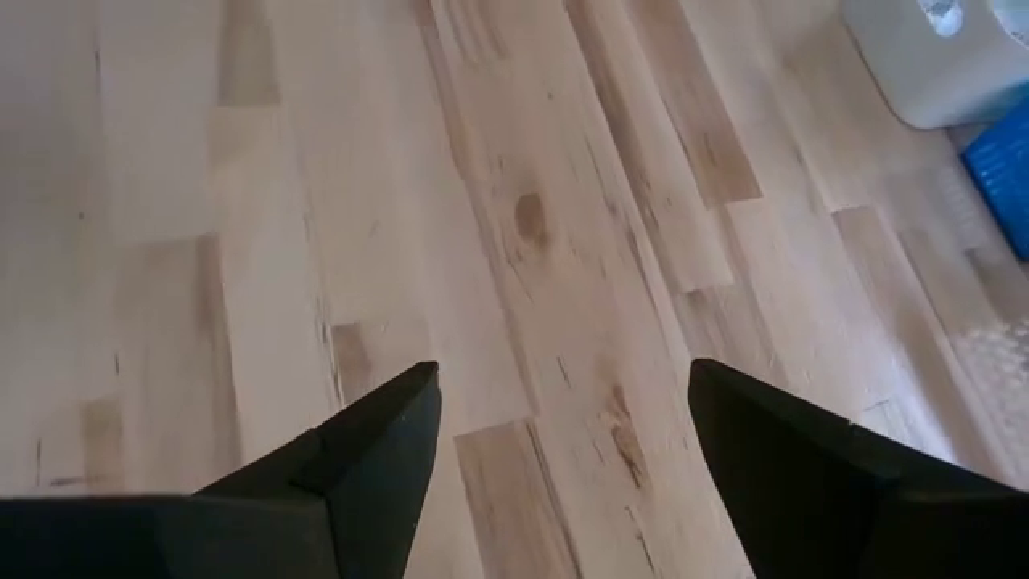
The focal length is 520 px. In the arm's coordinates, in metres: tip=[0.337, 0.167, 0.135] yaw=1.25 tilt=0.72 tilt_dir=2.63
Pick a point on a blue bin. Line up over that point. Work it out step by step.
Blue bin: at (994, 158)
Where the gripper would land: (496, 432)
Error right in the image: about 0.338 m
Error up in the image: about 0.185 m
Image right, in the arm's axes = (cos(yaw), sin(yaw)) = (cos(1.25), sin(1.25)) = (0.315, 0.949)
Image up, in the arm's axes = (-sin(yaw), cos(yaw)) = (-0.949, 0.315)
Move = error right * image right + error up * image up = 0.338 * (0.315, 0.949) + 0.185 * (-0.949, 0.315) = (-0.069, 0.379) m
New position = tip + move = (0.337, 0.167) + (-0.069, 0.379) = (0.268, 0.546) m
Length of the move = sqrt((-0.069)^2 + 0.379^2) = 0.385 m
Lined up before the move (within 0.02 m)? 0.385 >= 0.02, so no
